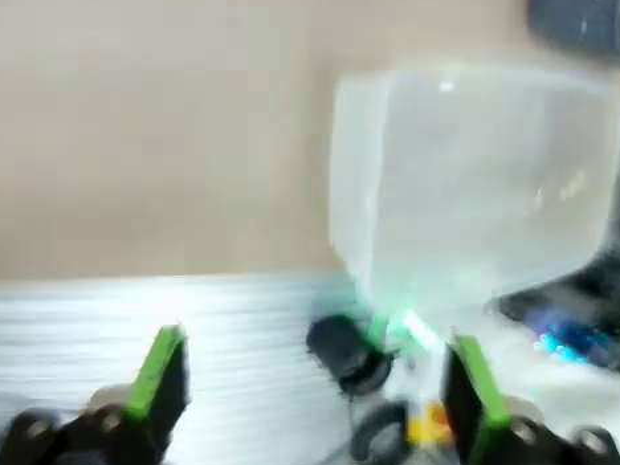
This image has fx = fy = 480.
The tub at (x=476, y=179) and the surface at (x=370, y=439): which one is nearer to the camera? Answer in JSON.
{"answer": "tub at (x=476, y=179)"}
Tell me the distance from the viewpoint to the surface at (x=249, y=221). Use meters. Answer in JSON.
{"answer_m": 0.41}
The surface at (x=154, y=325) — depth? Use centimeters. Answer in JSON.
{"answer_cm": 57}
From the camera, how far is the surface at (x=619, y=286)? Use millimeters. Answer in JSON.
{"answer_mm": 1475}
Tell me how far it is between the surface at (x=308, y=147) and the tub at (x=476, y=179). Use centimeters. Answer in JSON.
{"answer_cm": 21}
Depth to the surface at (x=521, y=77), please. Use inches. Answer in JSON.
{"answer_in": 19}
